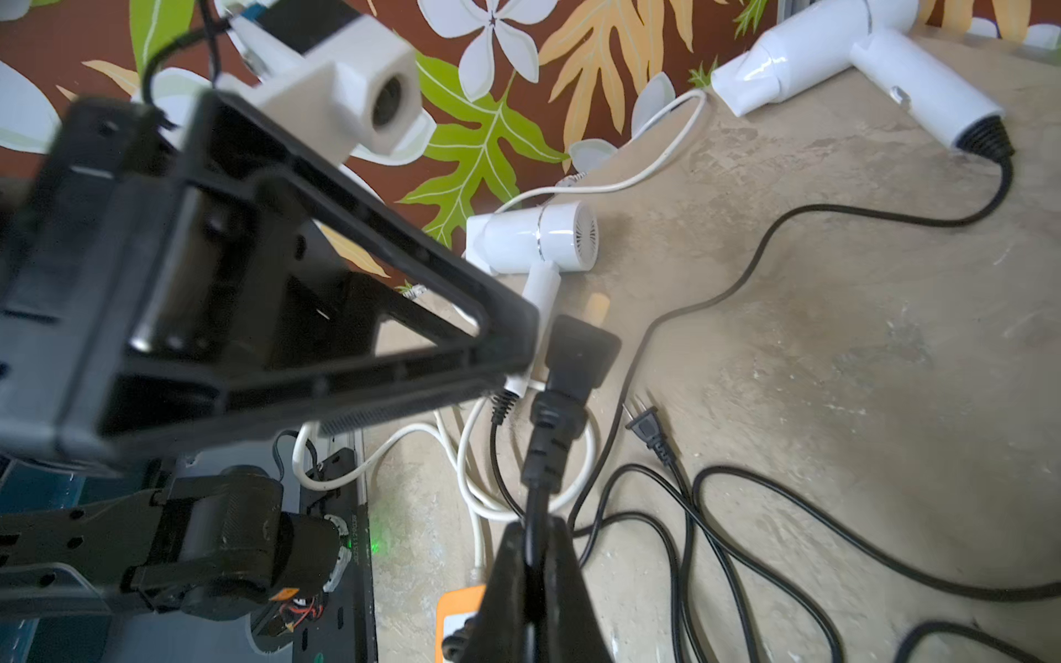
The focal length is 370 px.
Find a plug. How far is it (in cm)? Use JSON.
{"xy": [646, 424], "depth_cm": 28.9}
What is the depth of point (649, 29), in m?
0.46
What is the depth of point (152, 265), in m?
0.06
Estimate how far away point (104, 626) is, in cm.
43.7
